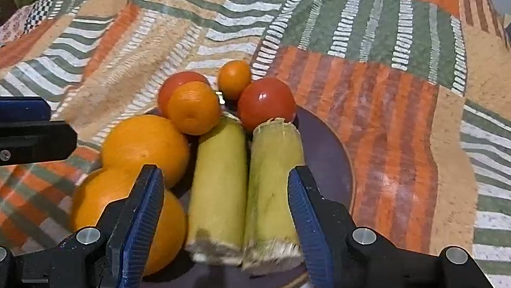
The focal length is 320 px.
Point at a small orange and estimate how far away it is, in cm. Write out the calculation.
Location: (193, 104)
Opposite edges: (178, 88), (210, 129)
Span in pixels = √((210 - 178)² + (129 - 88)²) = 52 px
Physical span ≈ 3.6 cm
Distance from the camera = focal length · physical span / span in pixels = 320 · 3.6 / 52 = 22.2 cm
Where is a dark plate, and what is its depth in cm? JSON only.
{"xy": [190, 286], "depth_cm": 16.3}
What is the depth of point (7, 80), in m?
0.352
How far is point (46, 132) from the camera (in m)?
0.129
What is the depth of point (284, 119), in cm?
23.3
